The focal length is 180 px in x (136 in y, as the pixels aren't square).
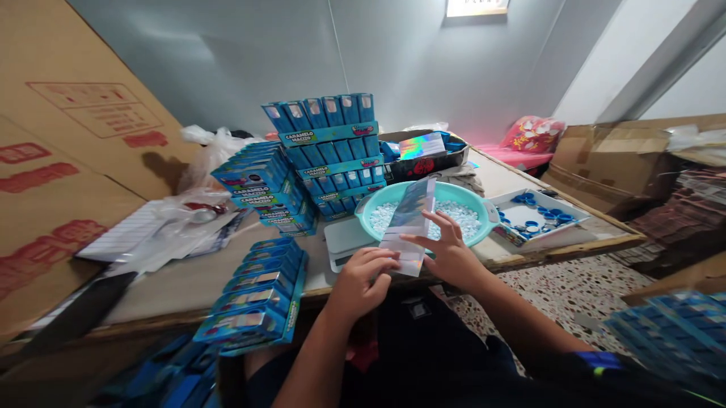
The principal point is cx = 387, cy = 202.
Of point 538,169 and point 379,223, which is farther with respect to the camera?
point 538,169

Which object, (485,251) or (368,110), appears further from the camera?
(485,251)

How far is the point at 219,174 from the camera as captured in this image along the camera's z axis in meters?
0.298

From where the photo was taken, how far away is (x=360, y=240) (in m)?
0.446

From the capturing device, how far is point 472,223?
415 millimetres

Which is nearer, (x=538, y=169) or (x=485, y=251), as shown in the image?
(x=485, y=251)

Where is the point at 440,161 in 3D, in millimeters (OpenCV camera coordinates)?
(183, -188, 629)

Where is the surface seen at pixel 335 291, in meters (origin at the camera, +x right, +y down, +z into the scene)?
(-0.078, 0.175, 0.269)

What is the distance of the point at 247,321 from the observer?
245 millimetres

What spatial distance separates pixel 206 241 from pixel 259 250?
0.282 m

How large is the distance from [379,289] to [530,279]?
1247mm

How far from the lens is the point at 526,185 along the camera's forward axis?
0.655m

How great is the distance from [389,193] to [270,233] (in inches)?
16.26

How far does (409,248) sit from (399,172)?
15.04 inches

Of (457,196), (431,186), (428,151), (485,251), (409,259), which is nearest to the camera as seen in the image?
(409,259)

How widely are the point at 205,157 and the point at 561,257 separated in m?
1.176

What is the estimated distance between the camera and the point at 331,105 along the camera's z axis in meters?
0.355

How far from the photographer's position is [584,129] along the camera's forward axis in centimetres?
102.3

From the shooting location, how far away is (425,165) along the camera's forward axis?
0.623m

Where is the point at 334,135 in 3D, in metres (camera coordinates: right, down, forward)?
(-0.116, -0.194, 0.398)

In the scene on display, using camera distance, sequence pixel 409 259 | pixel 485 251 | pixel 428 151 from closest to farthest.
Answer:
1. pixel 409 259
2. pixel 485 251
3. pixel 428 151

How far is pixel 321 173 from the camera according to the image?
0.446 m

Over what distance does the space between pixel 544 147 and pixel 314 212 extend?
63.13 inches
